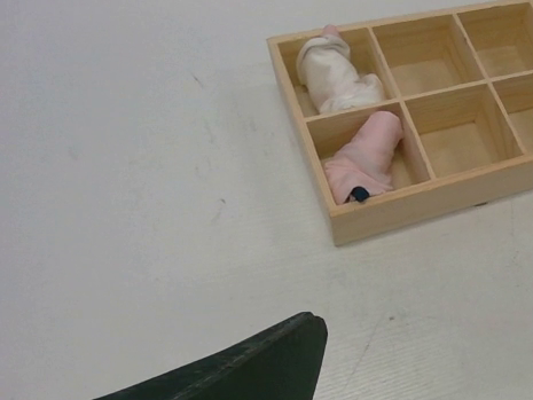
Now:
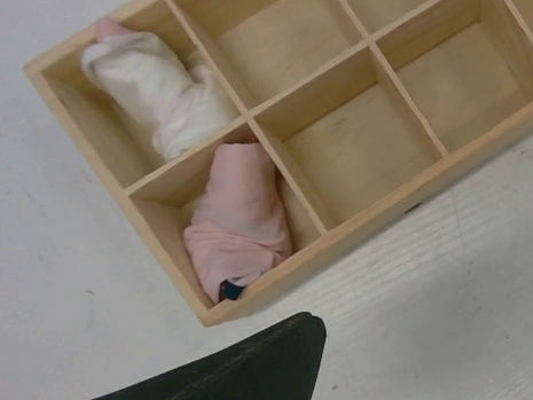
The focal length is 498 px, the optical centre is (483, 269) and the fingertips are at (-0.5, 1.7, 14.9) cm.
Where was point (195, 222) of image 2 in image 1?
[335, 158]
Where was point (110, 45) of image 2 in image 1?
[328, 39]
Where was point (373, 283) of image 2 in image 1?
[442, 247]
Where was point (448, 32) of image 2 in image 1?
[528, 104]
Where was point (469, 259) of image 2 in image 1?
[516, 249]
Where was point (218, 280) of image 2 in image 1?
[352, 186]
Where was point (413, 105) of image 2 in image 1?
[509, 121]
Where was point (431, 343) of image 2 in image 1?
[476, 302]
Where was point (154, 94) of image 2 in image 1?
[338, 77]
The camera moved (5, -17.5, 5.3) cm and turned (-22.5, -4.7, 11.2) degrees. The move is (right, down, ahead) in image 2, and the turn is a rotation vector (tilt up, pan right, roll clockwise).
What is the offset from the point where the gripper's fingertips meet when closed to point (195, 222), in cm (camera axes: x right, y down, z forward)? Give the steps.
Match in image 1: (335, 158)
Lens distortion: small
With the camera's turn undone = (335, 158) rotated by (22.5, 4.7, -11.2) degrees = (315, -38)
Disparity in y = -38 - 222 = -260 px
Pixels from centre = -38 - 269 = -307 px
Depth = (focal length * move down - pixels from centre * move ahead) / disparity = (498 * (-17.5) - (-307) * 5.3) / (-260) = (-8715 - (-1627.1)) / (-260) = -7087.9 / (-260) = 27.3 cm
Right of the camera ~ -16.0 cm
Down from the camera ~ -2.6 cm
Offset = (right, down, depth) - fingertips = (-16.0, -2.6, 27.3) - (-0.5, 1.7, 14.9) = (-15.5, -4.3, 12.4) cm
Between the fingers? no
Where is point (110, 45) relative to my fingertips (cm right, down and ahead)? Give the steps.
Match in image 1: (328, 39)
Lens distortion: small
With the camera's turn undone = (328, 39) rotated by (22.5, 4.7, -11.2) degrees = (256, -208)
Disparity in y = -208 - 45 = -253 px
Pixels from centre = -208 - 269 = -477 px
Depth = (focal length * move down - pixels from centre * move ahead) / disparity = (498 * (-17.5) - (-477) * 5.3) / (-253) = (-8715 - (-2528.1)) / (-253) = -6186.9 / (-253) = 24.5 cm
Right of the camera ~ -18.6 cm
Down from the camera ~ -11.2 cm
Offset = (right, down, depth) - fingertips = (-18.6, -11.2, 24.5) - (-0.5, 1.7, 14.9) = (-18.1, -12.9, 9.6) cm
Between the fingers? no
